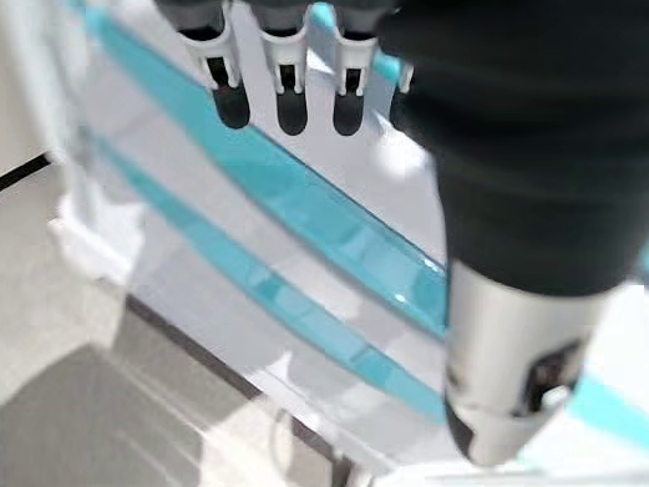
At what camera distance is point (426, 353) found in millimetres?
220

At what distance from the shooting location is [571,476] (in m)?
0.226

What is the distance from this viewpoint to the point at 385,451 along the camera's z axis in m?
0.310

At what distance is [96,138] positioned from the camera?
10.15 inches

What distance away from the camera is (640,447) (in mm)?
189

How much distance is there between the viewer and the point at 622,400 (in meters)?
0.178
